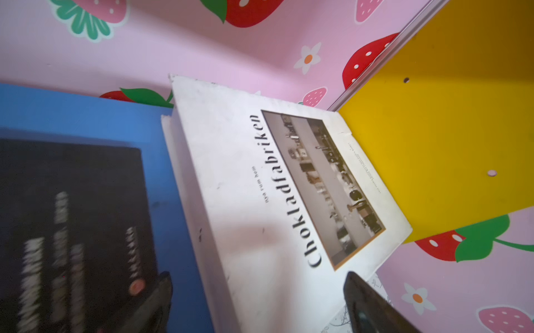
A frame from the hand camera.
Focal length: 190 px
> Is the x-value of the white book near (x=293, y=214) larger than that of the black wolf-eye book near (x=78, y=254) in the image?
yes
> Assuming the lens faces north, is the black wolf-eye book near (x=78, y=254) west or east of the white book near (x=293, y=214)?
west
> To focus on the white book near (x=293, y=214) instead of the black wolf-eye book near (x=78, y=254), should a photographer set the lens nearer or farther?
farther
